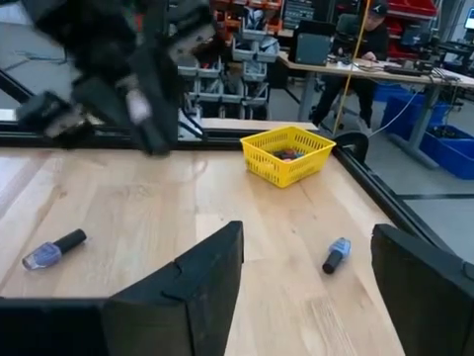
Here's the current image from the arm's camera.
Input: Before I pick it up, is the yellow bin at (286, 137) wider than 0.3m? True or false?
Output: false
